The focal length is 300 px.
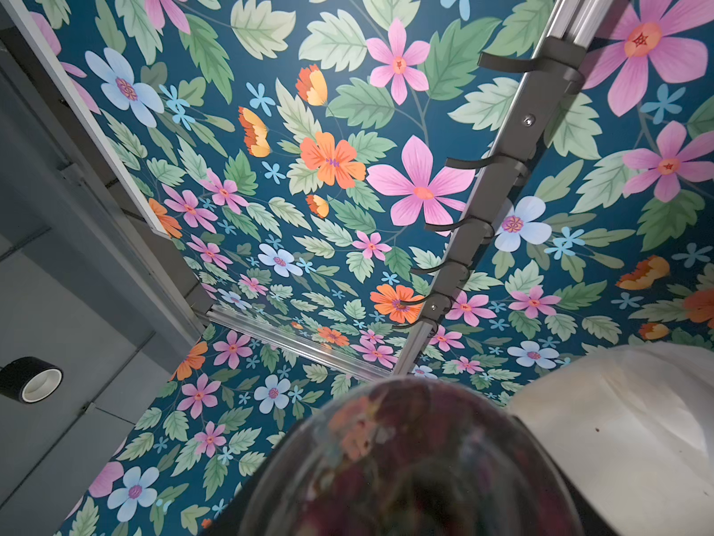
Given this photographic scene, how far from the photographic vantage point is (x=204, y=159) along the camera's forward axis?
477 mm

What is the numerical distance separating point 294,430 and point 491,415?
5.6cm

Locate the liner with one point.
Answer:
(653,417)

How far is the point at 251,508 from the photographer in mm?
71

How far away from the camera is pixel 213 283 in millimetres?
811

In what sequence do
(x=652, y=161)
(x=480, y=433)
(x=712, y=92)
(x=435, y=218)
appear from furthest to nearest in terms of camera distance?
(x=435, y=218) → (x=652, y=161) → (x=712, y=92) → (x=480, y=433)

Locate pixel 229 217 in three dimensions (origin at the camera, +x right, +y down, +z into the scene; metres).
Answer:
(-0.217, -0.083, 0.561)

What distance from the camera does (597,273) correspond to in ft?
1.12

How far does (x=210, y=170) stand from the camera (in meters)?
0.49

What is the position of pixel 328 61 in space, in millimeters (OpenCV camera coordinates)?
(-26, -191, 299)

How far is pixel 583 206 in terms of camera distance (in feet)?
0.95

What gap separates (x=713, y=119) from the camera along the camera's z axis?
19.9 centimetres

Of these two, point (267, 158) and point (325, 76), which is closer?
point (325, 76)

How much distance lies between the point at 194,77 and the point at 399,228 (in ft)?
0.97

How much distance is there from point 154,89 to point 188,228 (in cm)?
27.8

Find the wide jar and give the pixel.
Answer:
(411, 464)

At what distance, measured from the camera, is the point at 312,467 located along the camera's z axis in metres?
0.08

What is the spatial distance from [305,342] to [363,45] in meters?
0.72

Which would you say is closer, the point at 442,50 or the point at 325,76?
the point at 442,50
